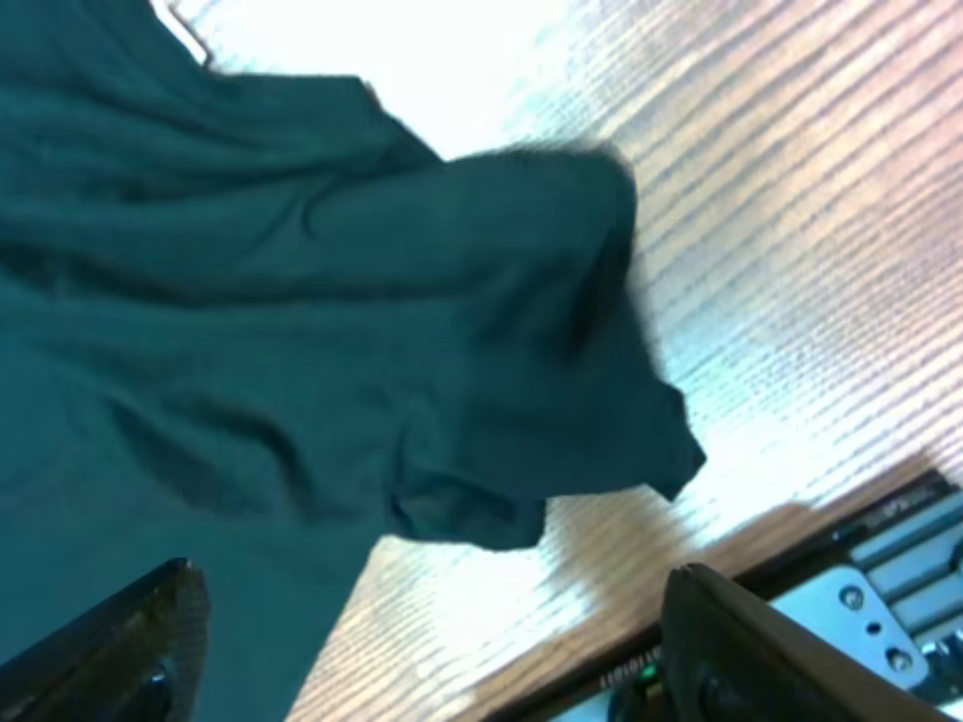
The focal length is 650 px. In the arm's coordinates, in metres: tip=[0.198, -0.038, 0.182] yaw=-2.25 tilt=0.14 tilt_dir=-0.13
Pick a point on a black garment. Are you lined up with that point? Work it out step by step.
Black garment: at (231, 339)
Where the gripper would land: (470, 304)
Offset right in the image ≈ -0.107 m
Offset up in the image ≈ -0.019 m
Image right, in the arm's axes = (cos(yaw), sin(yaw)) = (cos(-2.25), sin(-2.25)) = (-0.628, -0.778)
Image up, in the arm's axes = (-sin(yaw), cos(yaw)) = (0.778, -0.628)
Move = offset right × image right + offset up × image up = -0.107 × (-0.628, -0.778) + (-0.019) × (0.778, -0.628) = (0.052, 0.095) m
New position = tip + move = (0.198, -0.038) + (0.052, 0.095) = (0.250, 0.057) m
Distance to move = √(0.052² + 0.095²) = 0.108 m
Lined up (within 0.02 m)? 0.108 ≥ 0.02, so no
